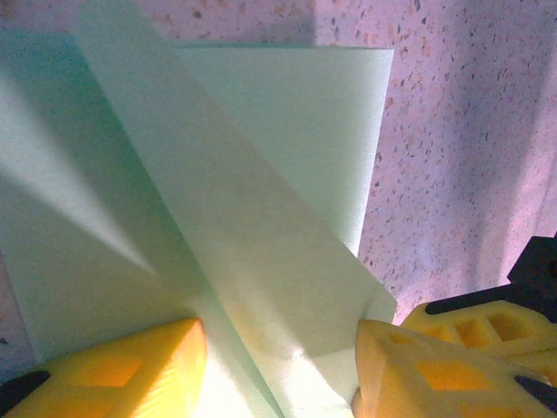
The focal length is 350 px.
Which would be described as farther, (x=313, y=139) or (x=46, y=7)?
(x=313, y=139)

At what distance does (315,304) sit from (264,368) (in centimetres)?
3.1

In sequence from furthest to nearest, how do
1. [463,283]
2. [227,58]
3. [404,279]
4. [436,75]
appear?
1. [463,283]
2. [404,279]
3. [436,75]
4. [227,58]

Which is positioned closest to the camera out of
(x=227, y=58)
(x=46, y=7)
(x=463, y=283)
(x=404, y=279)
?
(x=46, y=7)

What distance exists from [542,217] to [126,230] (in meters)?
0.472

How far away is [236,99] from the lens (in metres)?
0.079

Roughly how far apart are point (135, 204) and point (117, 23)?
0.108 ft

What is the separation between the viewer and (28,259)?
0.199 feet

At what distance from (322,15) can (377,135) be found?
4.7 centimetres

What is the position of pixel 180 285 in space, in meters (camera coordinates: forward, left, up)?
(0.084, 0.023, -0.018)

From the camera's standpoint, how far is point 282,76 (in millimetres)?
86

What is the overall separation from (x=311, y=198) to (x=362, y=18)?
0.054m

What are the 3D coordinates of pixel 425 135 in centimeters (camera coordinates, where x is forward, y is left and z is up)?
(14.9, -6.2, 3.1)

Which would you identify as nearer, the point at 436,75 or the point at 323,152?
the point at 323,152

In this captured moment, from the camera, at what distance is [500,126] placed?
212 mm

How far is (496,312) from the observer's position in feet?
0.383

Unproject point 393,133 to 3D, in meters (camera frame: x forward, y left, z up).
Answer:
(0.131, -0.043, 0.028)

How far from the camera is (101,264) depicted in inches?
2.73

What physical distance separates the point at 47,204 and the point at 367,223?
0.350ft

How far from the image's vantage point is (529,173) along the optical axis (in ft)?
0.974

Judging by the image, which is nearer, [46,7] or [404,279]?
[46,7]

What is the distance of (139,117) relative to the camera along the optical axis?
0.209 feet

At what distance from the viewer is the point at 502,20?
169mm
